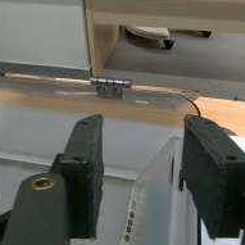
**Question:** Is pixel 112,48 in excess of 80 centimeters from the lens?
1. Yes
2. No
**Answer:** 1.

**Question:** Is it pixel 106,39 or pixel 207,193 that's farther from the camera?
1. pixel 207,193
2. pixel 106,39
**Answer:** 2.

**Question:** What's nearer the camera in this picture, pixel 196,122 or pixel 133,240?
1. pixel 133,240
2. pixel 196,122
**Answer:** 2.

**Question:** Say the depth of pixel 86,91.
1. 12 centimeters
2. 21 centimeters
**Answer:** 2.

**Question:** depth of pixel 58,25
1. 137 centimeters
2. 75 centimeters
**Answer:** 1.

